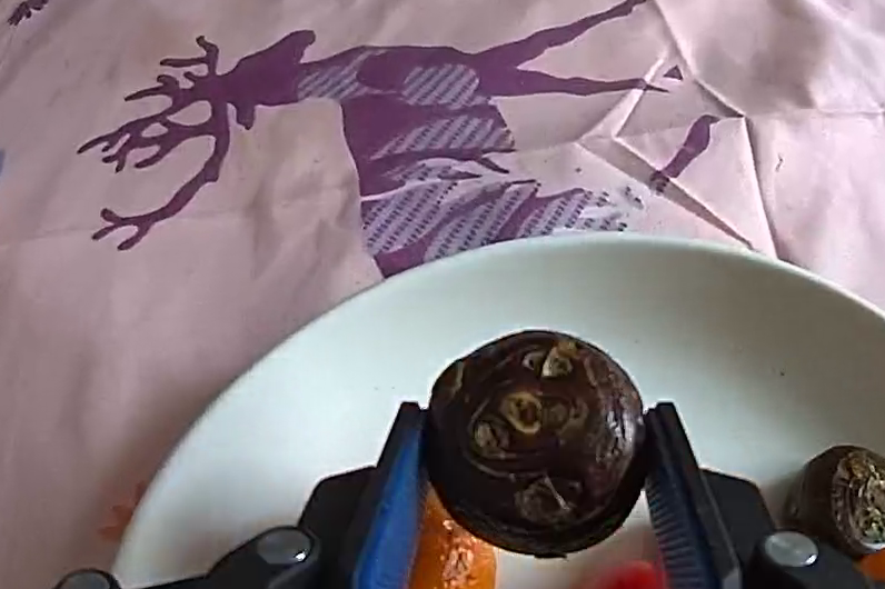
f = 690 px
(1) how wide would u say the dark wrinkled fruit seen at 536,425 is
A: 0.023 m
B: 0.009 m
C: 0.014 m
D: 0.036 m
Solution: D
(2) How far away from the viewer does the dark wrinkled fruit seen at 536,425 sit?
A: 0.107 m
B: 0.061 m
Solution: A
